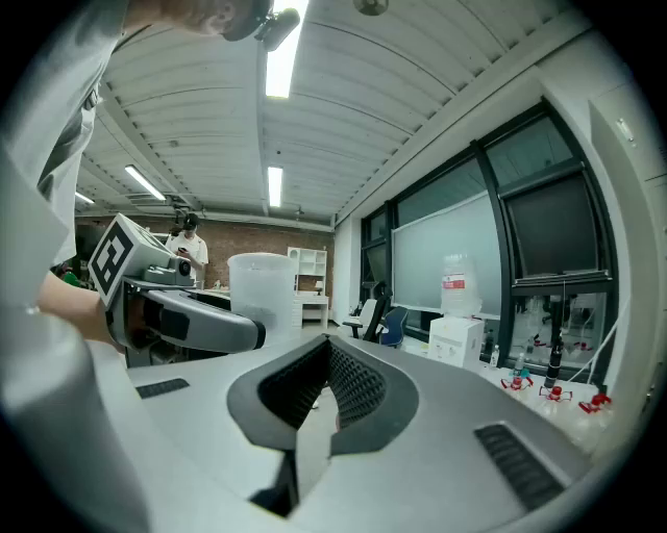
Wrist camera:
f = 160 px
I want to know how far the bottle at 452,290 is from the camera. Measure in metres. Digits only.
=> 0.92
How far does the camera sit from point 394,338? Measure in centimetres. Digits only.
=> 174
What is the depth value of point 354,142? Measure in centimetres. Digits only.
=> 182
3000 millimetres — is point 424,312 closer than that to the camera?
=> yes
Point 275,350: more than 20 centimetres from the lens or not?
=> no
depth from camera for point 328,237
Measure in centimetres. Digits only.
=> 456
